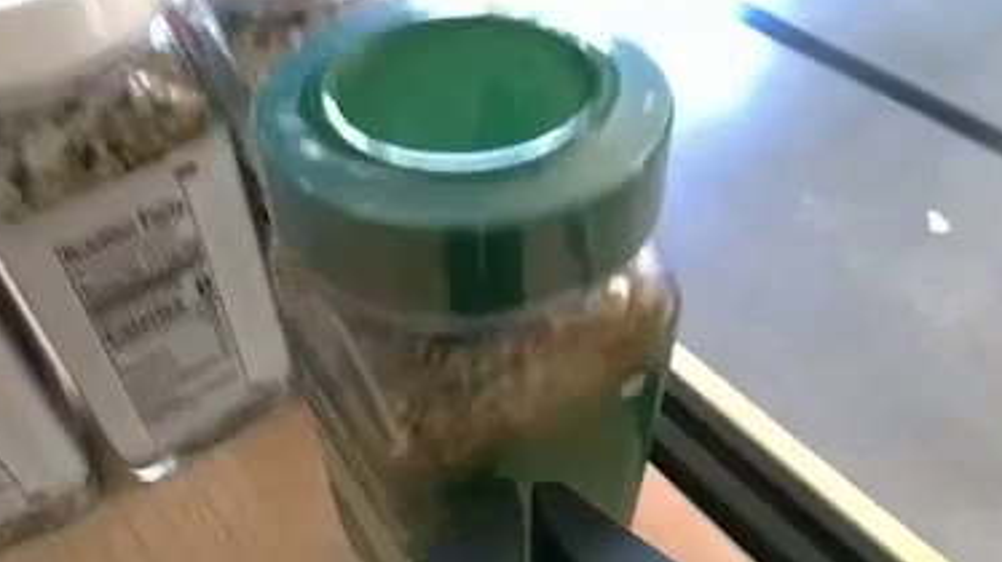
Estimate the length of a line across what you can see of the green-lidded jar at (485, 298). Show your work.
Physical size ≈ 5.3 cm
Opposite edges: (452, 16), (506, 476)
Size in the image = √((506 - 452)² + (476 - 16)²) = 463 px
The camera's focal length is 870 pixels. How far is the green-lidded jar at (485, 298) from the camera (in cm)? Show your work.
Distance from the camera = focal length × physical size / size in the image = 870 × 5.3 / 463 = 10.0 cm
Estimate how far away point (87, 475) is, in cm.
17.6
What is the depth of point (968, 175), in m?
1.519
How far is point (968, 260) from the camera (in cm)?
138.5
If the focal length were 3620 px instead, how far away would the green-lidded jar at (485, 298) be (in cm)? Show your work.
Distance from the camera = focal length × physical size / size in the image = 3620 × 5.3 / 463 = 41.4 cm
